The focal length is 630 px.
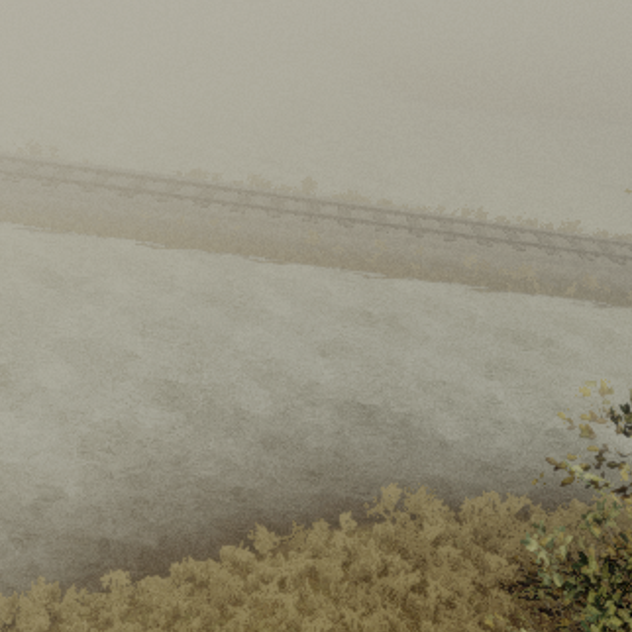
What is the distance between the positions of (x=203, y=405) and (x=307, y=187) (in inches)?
585

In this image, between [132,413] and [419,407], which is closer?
[132,413]

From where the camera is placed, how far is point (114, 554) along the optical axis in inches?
464

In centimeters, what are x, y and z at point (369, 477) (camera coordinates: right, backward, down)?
(126, -1414, 371)

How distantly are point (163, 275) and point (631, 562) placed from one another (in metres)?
18.1

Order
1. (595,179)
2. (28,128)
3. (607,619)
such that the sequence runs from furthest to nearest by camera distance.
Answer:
(595,179) > (28,128) > (607,619)

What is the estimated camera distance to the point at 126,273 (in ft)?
70.6

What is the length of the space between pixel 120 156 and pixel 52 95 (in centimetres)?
1214

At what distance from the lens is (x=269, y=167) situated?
108ft

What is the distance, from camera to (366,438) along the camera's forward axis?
50.3 feet

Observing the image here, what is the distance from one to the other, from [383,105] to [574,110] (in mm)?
18992

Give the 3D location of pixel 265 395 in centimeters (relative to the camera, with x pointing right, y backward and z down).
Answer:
(-127, -1647, 209)

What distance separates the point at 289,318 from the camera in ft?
65.7

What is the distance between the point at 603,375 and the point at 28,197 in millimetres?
21187

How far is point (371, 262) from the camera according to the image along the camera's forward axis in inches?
915

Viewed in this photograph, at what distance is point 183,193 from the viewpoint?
2594 centimetres

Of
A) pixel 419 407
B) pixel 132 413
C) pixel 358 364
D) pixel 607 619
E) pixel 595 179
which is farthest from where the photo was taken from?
pixel 595 179

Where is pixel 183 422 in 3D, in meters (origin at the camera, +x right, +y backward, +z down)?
(-3.14, -15.24, 2.58)

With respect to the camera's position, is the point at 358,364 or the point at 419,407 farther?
the point at 358,364

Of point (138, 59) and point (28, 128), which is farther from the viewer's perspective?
point (138, 59)
